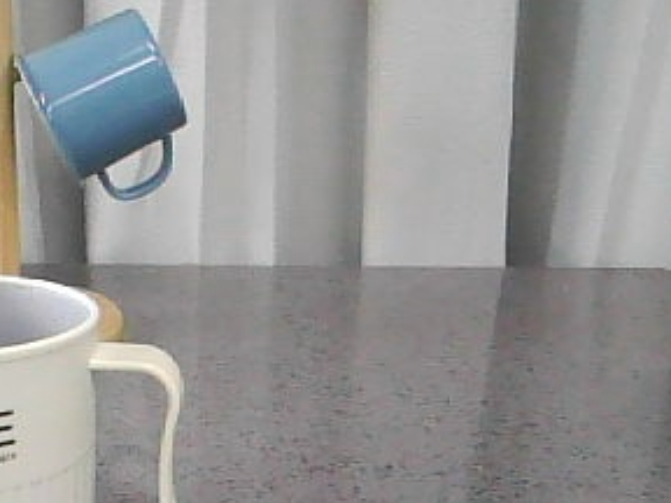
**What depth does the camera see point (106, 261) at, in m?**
Around 0.758 m

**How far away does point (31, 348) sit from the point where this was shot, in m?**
Around 0.301 m

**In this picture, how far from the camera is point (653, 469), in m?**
Around 0.486 m

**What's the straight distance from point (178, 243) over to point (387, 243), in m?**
Around 0.141 m

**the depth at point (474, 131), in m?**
Around 0.762 m

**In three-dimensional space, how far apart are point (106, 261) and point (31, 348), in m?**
Around 0.463 m

